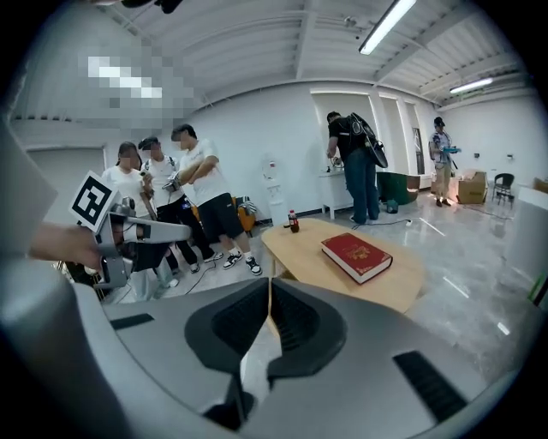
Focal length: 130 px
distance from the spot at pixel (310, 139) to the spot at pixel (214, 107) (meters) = 2.07
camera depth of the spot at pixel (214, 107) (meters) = 2.07
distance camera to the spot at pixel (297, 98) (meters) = 2.00
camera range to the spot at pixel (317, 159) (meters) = 2.32
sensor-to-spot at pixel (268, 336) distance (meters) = 0.63
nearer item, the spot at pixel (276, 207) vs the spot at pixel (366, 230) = spot at pixel (366, 230)
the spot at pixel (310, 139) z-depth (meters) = 2.22
